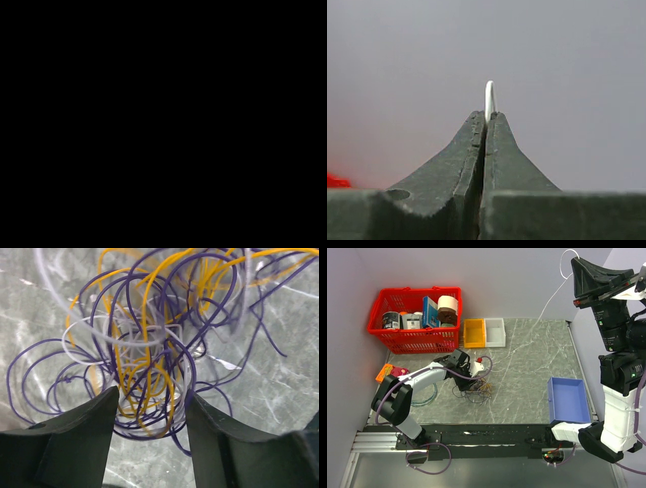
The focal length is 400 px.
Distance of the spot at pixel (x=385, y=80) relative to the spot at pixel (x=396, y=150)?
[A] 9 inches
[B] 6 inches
[B] 6 inches
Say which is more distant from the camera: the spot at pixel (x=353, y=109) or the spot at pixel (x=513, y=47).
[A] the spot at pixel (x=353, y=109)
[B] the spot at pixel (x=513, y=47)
[A] the spot at pixel (x=353, y=109)
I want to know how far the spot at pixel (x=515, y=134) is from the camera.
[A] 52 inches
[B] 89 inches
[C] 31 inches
[C] 31 inches
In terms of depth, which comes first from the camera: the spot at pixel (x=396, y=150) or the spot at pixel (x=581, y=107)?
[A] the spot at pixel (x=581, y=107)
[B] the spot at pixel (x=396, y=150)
[A] the spot at pixel (x=581, y=107)
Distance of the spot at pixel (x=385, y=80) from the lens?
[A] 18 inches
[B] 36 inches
[B] 36 inches
